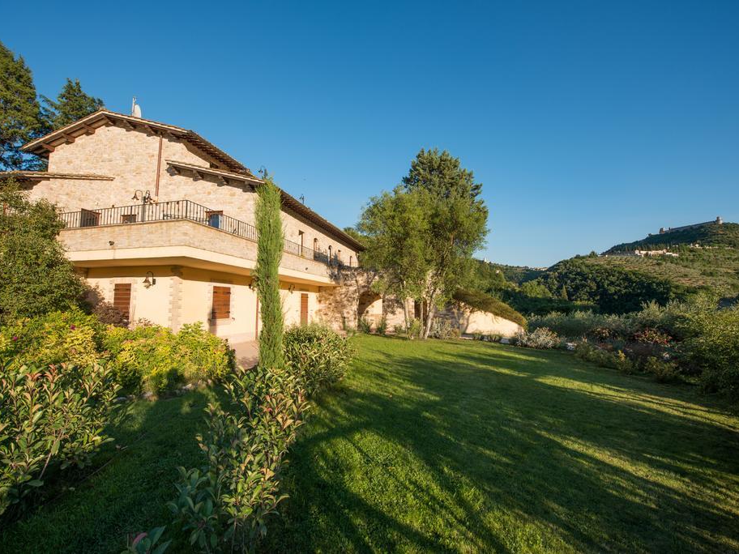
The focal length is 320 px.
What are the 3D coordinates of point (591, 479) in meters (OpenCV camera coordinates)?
(2.73, 2.51, 4.11)

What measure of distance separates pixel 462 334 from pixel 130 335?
752 inches

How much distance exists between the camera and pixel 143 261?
990cm

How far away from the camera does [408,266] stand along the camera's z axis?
16241mm

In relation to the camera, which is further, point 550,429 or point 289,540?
point 550,429

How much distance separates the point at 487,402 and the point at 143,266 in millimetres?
11968

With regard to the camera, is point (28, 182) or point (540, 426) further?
point (28, 182)

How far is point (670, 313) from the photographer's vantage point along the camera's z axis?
14989mm

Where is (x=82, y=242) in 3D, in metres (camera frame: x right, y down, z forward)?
(-9.46, -1.13, 9.92)

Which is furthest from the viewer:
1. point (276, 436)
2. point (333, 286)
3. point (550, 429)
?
point (333, 286)

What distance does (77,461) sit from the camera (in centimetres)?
308

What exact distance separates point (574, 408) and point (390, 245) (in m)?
10.9

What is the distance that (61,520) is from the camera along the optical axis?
8.90 ft

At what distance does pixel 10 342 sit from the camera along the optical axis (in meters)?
5.82

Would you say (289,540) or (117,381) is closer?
(289,540)

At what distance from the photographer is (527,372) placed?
1012 centimetres

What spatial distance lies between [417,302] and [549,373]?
10749mm

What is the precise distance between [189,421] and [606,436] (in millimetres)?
6810

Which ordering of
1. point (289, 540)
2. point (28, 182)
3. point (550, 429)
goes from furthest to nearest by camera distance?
point (28, 182) > point (550, 429) > point (289, 540)

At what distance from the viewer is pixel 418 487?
3.58 metres

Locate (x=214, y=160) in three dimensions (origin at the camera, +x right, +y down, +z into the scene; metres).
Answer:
(-7.34, -5.46, 14.52)

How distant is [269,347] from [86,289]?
1003 centimetres

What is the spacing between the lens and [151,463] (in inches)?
147
